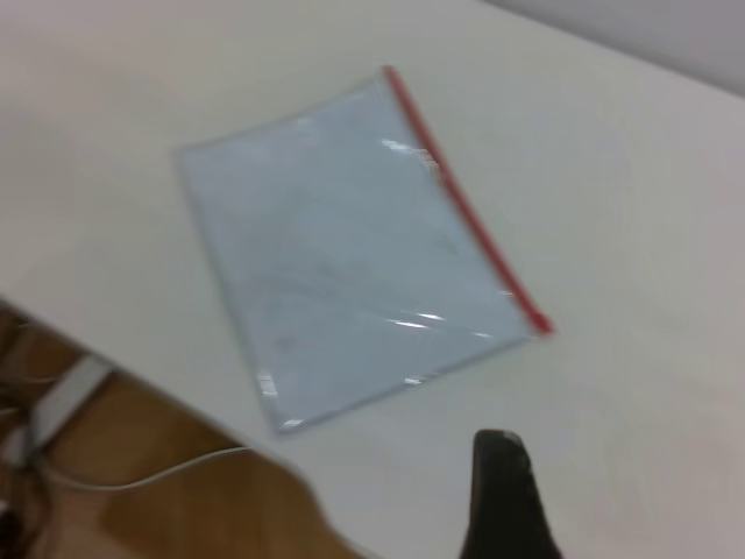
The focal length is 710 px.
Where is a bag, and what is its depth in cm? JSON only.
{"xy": [338, 245], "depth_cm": 61.9}
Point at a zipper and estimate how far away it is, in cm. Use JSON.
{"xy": [466, 204], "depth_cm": 64.6}
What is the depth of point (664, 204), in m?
0.651
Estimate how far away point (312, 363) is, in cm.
55.5
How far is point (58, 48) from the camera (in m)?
0.756
